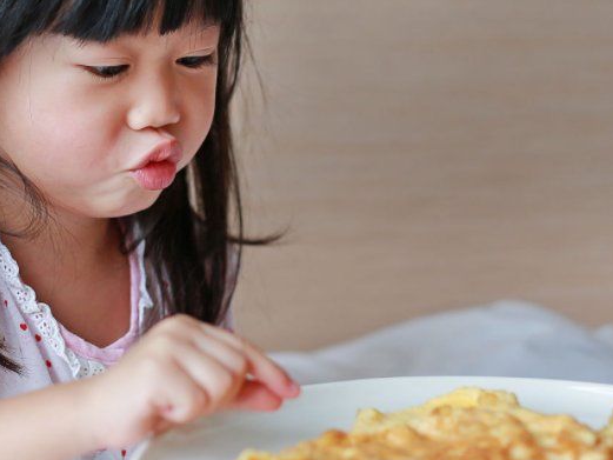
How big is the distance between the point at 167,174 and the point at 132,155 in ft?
0.11

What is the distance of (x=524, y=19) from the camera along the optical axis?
179cm

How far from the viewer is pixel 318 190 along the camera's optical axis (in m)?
1.73

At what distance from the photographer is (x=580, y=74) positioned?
1821 millimetres

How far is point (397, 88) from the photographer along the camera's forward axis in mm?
1740

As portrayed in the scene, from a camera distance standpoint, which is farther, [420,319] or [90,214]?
[420,319]

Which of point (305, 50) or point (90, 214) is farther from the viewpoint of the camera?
point (305, 50)

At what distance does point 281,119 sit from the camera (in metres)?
1.70

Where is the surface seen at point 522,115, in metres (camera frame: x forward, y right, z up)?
(1.81, 0.31, 0.16)

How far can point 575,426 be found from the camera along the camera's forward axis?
29.3 inches

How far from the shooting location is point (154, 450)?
0.73 m

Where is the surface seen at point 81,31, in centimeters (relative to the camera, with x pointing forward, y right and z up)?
(90, -16, 14)

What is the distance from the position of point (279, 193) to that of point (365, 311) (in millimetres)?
214

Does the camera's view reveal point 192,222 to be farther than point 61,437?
Yes

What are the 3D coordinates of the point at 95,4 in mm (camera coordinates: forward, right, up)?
(900, -151, 161)

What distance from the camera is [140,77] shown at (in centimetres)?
92

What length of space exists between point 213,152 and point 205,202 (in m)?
0.05

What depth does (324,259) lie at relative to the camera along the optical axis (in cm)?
175

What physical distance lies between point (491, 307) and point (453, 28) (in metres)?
0.40

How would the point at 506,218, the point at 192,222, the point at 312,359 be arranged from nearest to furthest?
the point at 192,222 < the point at 312,359 < the point at 506,218

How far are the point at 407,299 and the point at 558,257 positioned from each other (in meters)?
0.25

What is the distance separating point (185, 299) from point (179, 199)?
10 cm

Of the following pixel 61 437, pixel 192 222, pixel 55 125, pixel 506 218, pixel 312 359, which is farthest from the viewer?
pixel 506 218
